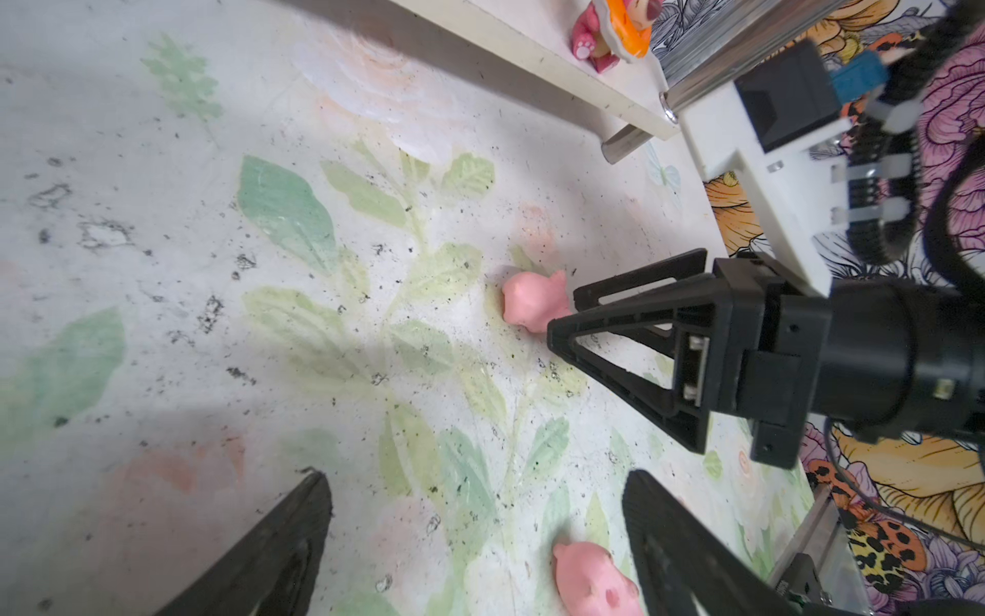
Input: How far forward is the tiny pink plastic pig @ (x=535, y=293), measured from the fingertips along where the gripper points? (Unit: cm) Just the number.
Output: 12.0
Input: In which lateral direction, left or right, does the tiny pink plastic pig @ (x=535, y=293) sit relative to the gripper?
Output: right
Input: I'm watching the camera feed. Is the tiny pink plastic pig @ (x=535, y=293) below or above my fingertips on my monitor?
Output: above
